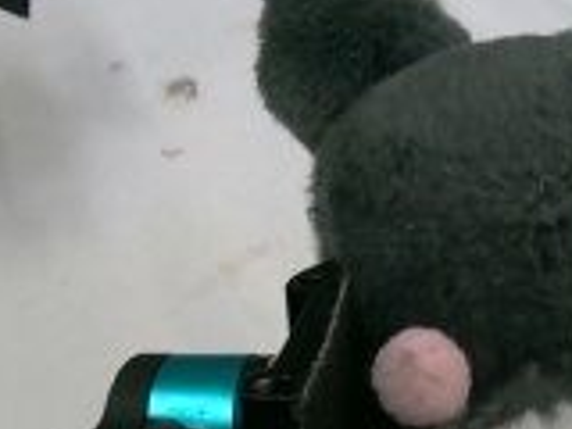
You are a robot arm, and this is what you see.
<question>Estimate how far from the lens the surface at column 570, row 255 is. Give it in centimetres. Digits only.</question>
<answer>8</answer>
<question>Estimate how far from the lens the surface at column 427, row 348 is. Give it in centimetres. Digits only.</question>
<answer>8</answer>
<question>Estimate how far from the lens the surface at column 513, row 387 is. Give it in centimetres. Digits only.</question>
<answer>8</answer>
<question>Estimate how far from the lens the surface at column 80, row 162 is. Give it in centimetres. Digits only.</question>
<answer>43</answer>
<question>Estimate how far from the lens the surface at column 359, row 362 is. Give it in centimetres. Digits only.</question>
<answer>9</answer>
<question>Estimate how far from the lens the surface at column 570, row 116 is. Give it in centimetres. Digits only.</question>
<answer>8</answer>
